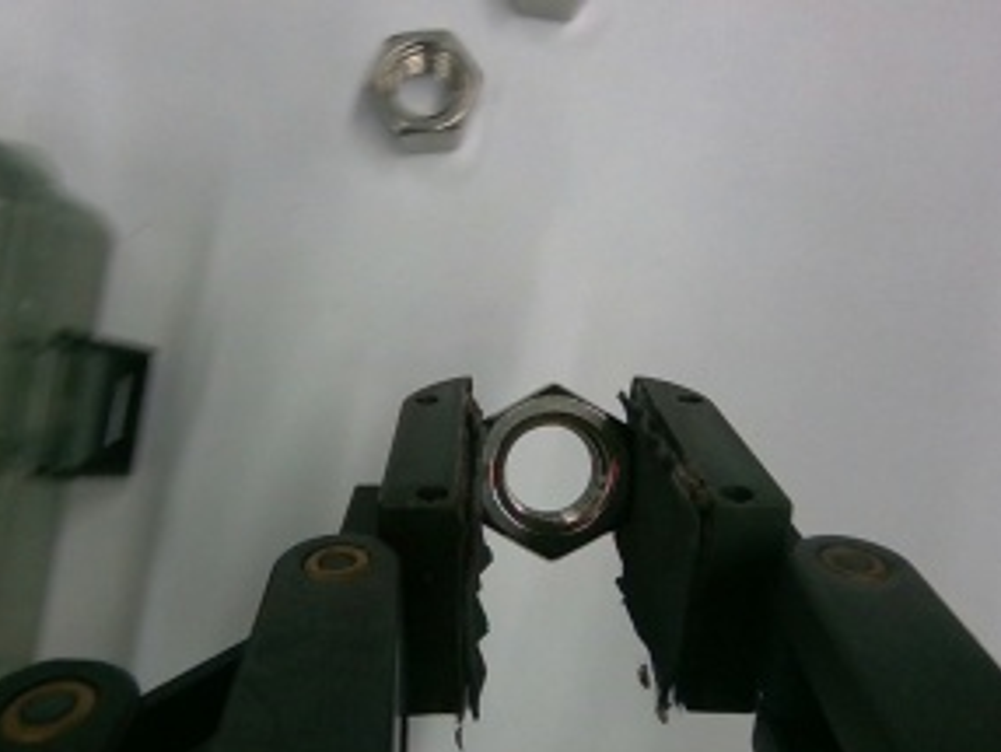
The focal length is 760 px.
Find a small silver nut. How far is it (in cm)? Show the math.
Pixel: (421, 54)
Opposite edges: (372, 92), (477, 92)
Size in pixels = 477 - 372 = 105 px
True size ≈ 2.1 cm
Depth = focal length × true size / size in pixels = 760 × 2.1 / 105 = 15.2 cm
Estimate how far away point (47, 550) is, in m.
0.16
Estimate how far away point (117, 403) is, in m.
0.14
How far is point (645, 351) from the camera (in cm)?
16.4
